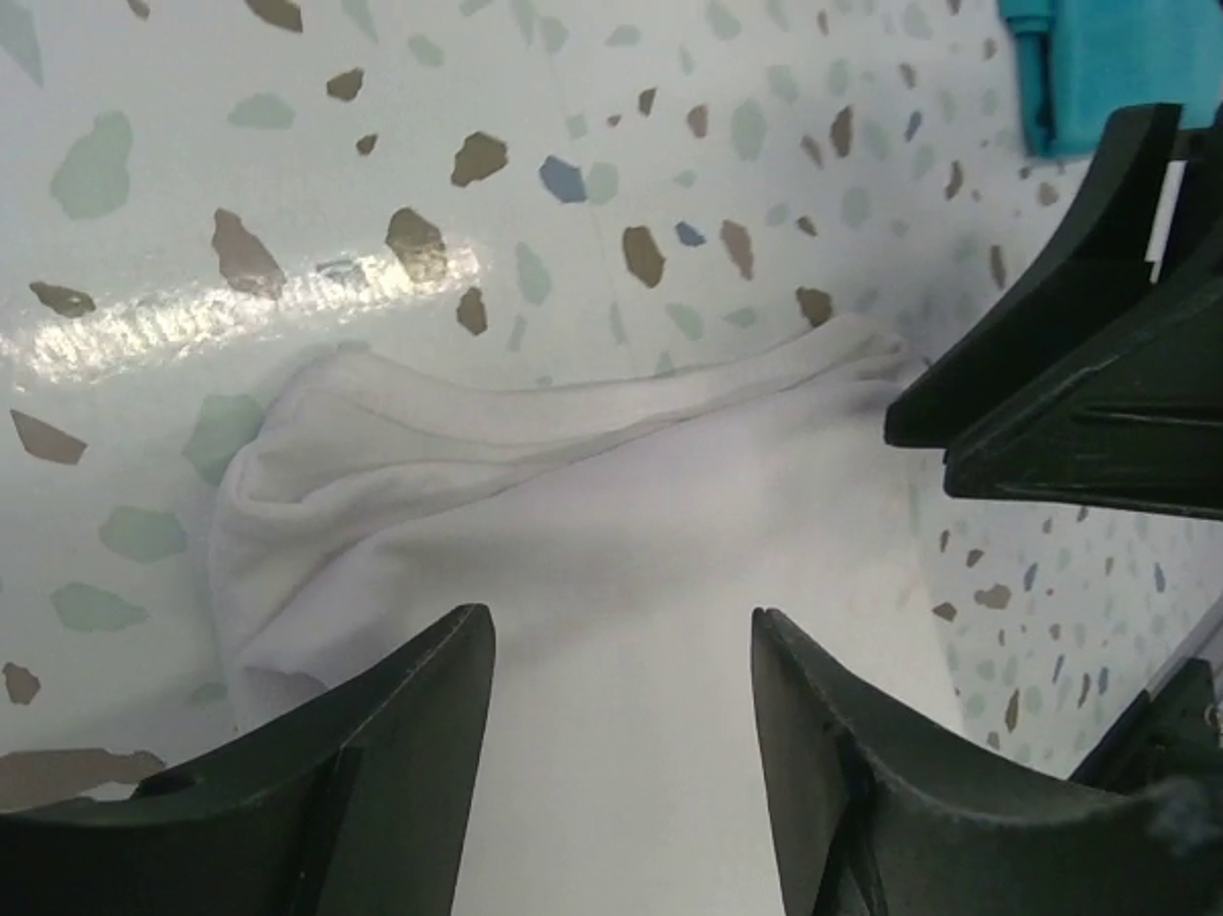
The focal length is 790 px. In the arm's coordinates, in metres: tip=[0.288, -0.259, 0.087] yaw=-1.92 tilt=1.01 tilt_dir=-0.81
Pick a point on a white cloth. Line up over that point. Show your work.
White cloth: pixel (620, 858)
Going straight down, the gripper lands at: (475, 593)
Offset right in the picture ≈ 0.052 m
Offset up in the picture ≈ -0.083 m
Picture right, in the arm's axes = (cos(yaw), sin(yaw)) = (cos(-1.92), sin(-1.92)) = (-0.342, -0.940)
Picture up, in the arm's axes = (-sin(yaw), cos(yaw)) = (0.940, -0.342)
Move = offset right × picture right + offset up × picture up = 0.052 × (-0.342, -0.940) + (-0.083) × (0.940, -0.342) = (-0.096, -0.020) m
New position = tip + move = (0.288, -0.259) + (-0.096, -0.020) = (0.192, -0.279) m
Distance to move = √((-0.096)² + (-0.020)²) = 0.098 m
Already lined up (within 0.02 m)? 0.098 ≥ 0.02, so no
